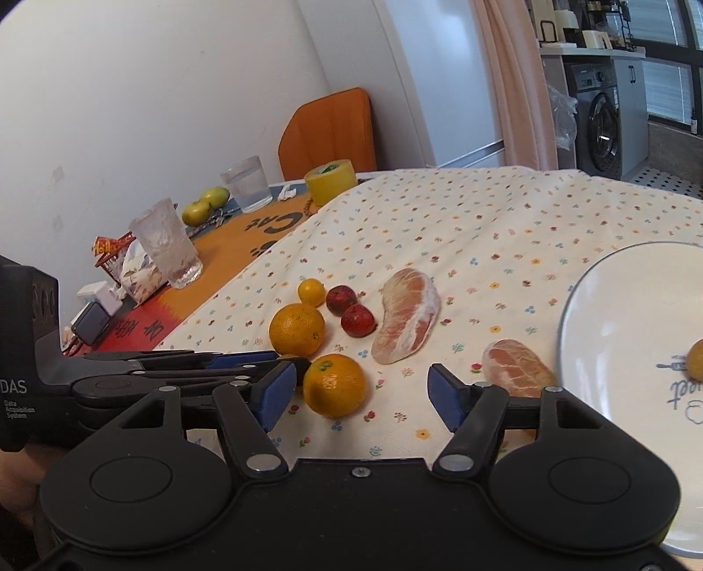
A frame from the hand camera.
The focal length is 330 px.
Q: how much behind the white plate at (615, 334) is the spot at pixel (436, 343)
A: Around 6.6 cm.
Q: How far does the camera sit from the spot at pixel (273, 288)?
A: Around 33.9 cm.
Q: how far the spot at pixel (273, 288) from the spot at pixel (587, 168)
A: Around 160.9 cm.
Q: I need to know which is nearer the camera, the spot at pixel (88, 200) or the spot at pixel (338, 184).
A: The spot at pixel (338, 184).
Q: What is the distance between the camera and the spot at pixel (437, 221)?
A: Around 34.7 cm.
